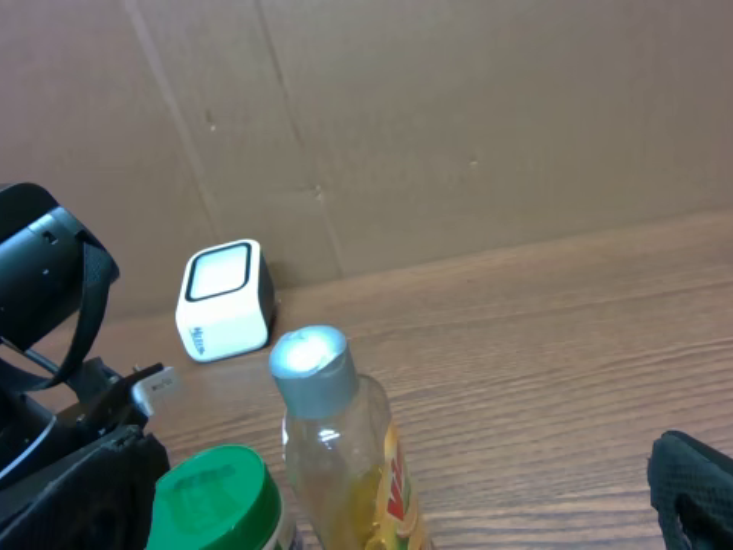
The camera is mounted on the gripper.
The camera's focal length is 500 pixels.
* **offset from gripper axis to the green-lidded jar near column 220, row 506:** left by 93 mm, then down by 128 mm
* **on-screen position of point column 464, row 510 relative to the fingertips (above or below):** below
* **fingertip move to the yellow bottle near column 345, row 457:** left by 27 mm, then down by 75 mm, then forward by 74 mm
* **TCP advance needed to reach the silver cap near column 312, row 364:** 80 mm
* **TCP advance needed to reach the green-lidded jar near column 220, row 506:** 95 mm
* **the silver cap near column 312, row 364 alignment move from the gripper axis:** left by 38 mm, then down by 36 mm
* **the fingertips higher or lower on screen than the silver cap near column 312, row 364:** lower
